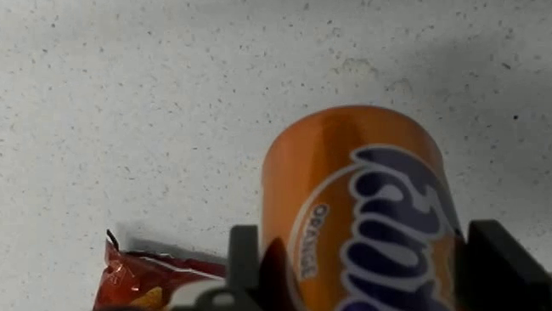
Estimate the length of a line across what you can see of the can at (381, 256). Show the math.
True size ≈ 4.6 cm
Edges: (275, 285), (461, 235)
Size in the image = sqrt((461 - 275)^2 + (285 - 235)^2) = 193 px
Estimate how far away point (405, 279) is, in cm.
12.7
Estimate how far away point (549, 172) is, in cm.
39.7
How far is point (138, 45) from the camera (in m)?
0.388
